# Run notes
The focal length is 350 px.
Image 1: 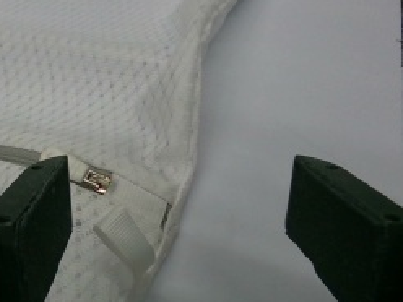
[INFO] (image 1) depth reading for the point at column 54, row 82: 7 inches
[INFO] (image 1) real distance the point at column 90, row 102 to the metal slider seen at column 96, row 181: 2 inches
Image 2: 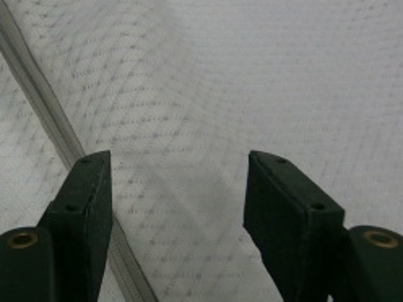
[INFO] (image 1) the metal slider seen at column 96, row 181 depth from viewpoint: 6 inches
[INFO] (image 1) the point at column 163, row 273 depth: 5 inches
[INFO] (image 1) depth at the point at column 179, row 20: 9 inches
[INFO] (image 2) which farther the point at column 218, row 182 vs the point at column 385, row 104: The point at column 385, row 104
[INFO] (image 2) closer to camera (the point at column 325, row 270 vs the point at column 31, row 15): The point at column 325, row 270
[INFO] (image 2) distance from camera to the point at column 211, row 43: 7 inches
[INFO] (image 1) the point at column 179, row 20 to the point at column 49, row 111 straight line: 4 inches
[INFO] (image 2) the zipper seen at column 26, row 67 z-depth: 6 inches
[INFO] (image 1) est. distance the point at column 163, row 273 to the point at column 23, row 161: 3 inches
